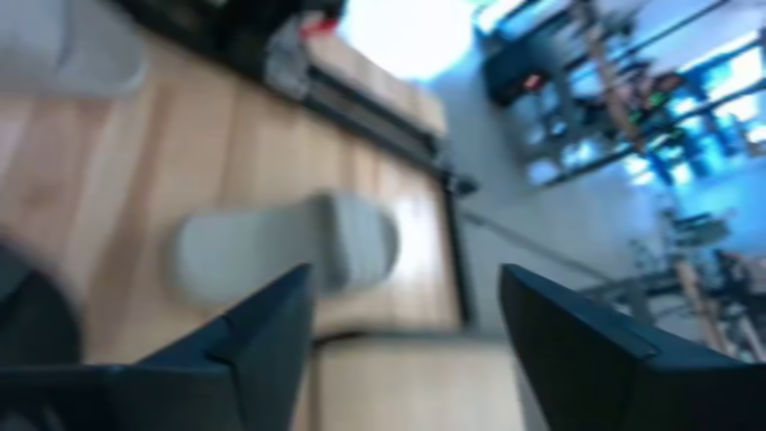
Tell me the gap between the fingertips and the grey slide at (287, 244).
26.6 centimetres.
